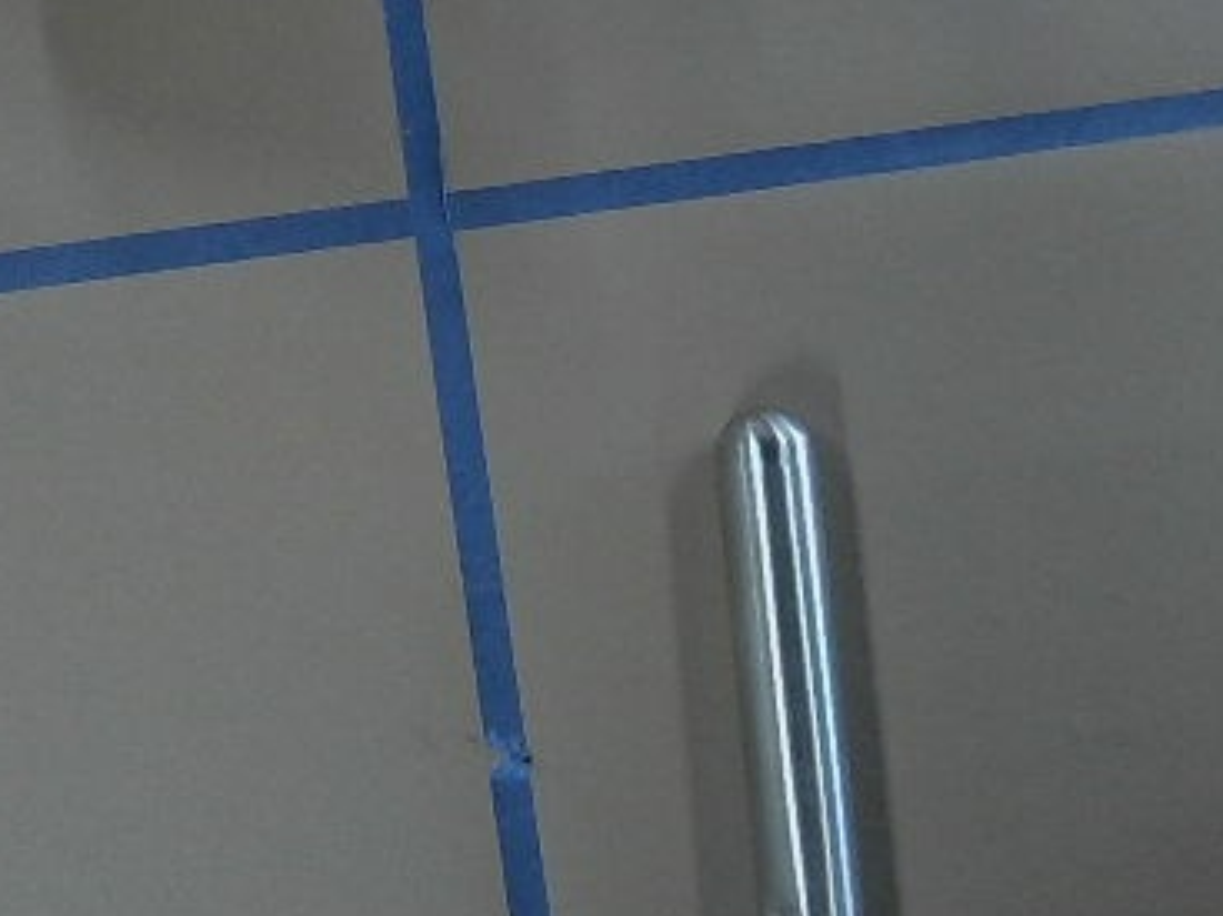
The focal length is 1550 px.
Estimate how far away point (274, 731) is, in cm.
37.8
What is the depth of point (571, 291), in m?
0.383
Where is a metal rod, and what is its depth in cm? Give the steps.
Location: (768, 461)
Endpoints: (755, 784), (847, 774)
Apparent size = √((847 - 755)² + (784 - 774)²) = 93 px
Physical size ≈ 2.2 cm
Depth = focal length × physical size / apparent size = 1550 × 2.2 / 93 = 36.7 cm
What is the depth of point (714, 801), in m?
0.383
